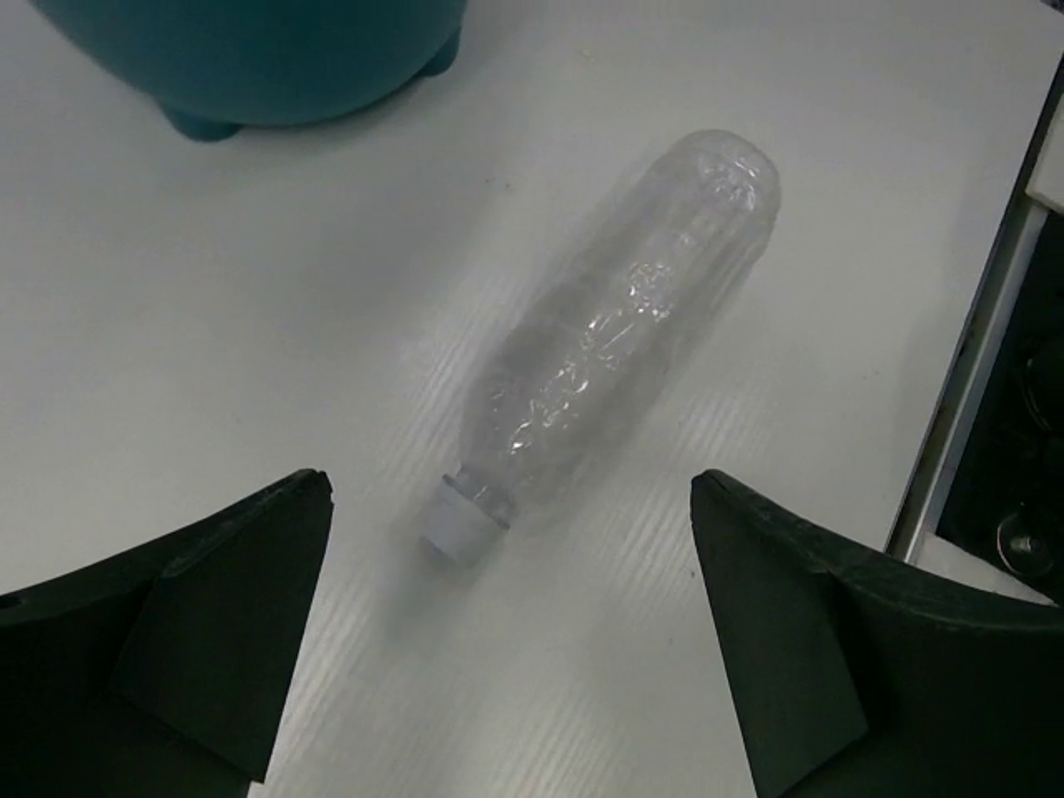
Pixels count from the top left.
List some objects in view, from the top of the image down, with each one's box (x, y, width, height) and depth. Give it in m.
teal pot: [33, 0, 433, 141]; 0.248 m
clear plastic bottle: [422, 131, 358, 434]; 0.238 m

